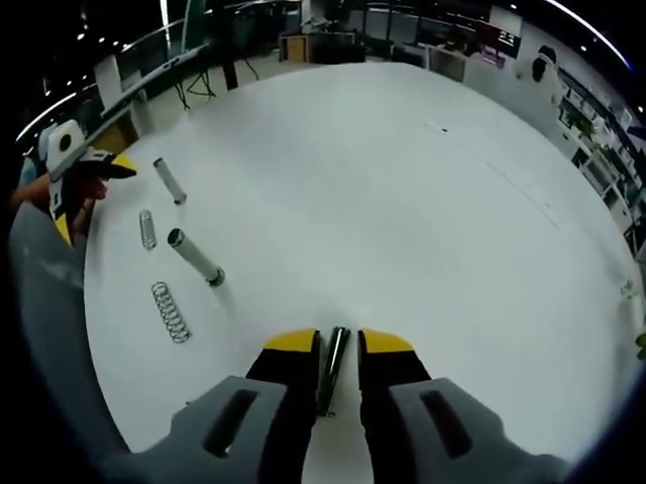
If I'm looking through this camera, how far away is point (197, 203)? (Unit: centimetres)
19.3 centimetres
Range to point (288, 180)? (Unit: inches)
8.1 inches
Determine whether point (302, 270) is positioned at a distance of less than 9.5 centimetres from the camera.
no
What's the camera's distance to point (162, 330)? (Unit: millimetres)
120 millimetres
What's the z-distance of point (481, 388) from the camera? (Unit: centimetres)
9.5 centimetres
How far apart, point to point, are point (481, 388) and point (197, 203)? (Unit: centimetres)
30.5 centimetres
